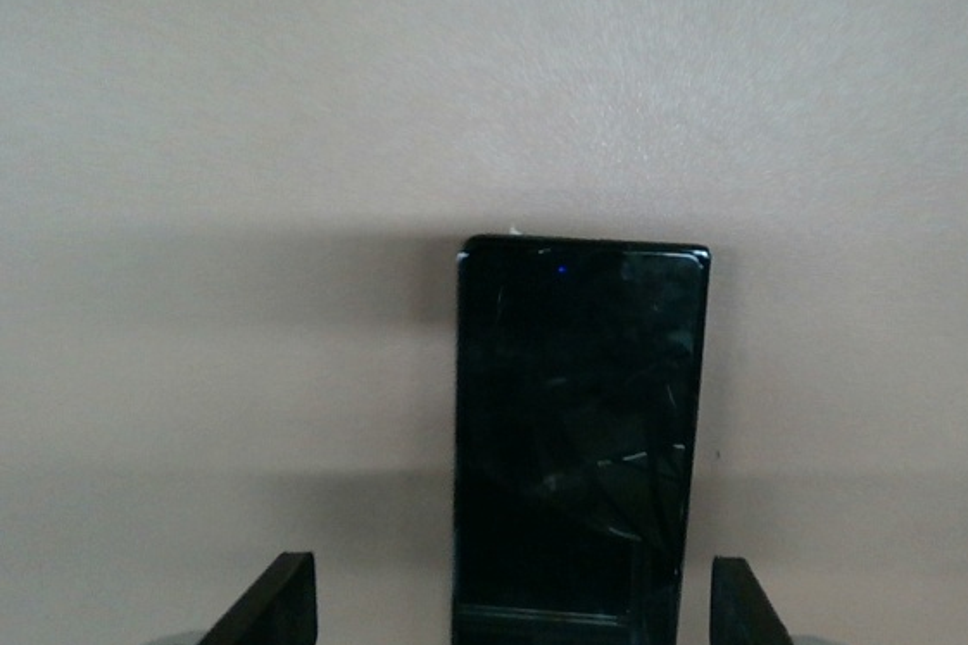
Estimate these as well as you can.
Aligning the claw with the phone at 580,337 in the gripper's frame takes 2 cm to the right and 5 cm up.
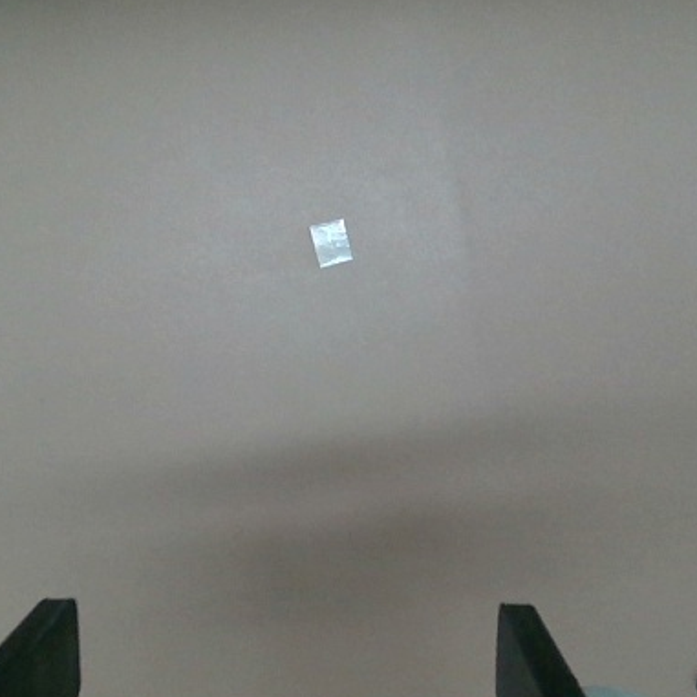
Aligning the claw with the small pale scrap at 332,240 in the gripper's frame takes 1 cm to the right and 11 cm up.
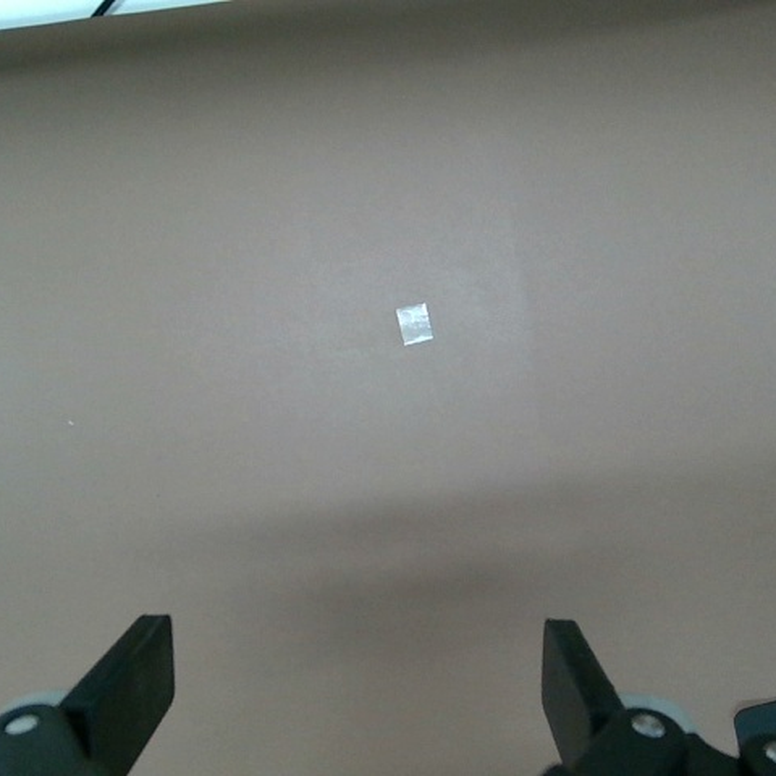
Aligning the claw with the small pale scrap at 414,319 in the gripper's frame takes 2 cm to the right and 9 cm up.
